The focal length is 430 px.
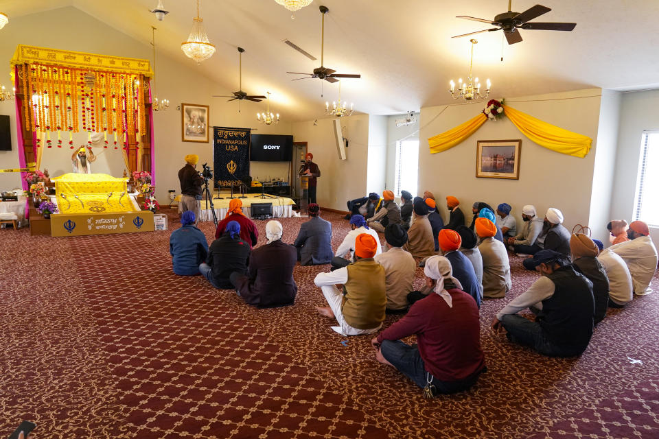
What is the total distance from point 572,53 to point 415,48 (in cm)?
224

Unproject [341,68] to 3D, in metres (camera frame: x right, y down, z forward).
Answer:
(0.24, -3.04, 8.61)

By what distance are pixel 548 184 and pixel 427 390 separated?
5.69m

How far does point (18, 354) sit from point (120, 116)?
25.4ft

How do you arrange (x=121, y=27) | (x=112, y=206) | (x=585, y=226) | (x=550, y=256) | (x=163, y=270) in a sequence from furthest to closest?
(x=121, y=27) → (x=112, y=206) → (x=585, y=226) → (x=163, y=270) → (x=550, y=256)

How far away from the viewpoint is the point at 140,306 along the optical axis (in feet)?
13.9

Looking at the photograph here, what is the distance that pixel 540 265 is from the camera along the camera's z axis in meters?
3.18

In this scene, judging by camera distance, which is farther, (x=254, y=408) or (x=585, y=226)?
(x=585, y=226)

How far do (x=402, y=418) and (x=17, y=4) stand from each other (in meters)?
11.5

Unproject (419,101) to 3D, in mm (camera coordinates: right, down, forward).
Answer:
(1898, -2509, 9094)

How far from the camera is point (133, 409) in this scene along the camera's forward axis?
99.1 inches

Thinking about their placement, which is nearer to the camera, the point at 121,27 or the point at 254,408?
the point at 254,408

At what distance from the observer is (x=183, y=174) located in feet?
27.2

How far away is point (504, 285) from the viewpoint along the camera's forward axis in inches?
187

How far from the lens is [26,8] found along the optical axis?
989 cm

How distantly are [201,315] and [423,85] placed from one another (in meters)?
6.20

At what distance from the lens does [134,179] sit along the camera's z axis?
9906mm

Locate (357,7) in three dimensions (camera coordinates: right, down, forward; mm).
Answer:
(407, -3110, 6281)

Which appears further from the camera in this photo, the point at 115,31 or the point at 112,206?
the point at 115,31

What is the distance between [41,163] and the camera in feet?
35.8

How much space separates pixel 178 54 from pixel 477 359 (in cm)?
1141

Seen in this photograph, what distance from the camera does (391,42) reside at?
22.7 ft

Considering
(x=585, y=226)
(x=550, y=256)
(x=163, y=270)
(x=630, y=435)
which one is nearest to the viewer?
(x=630, y=435)
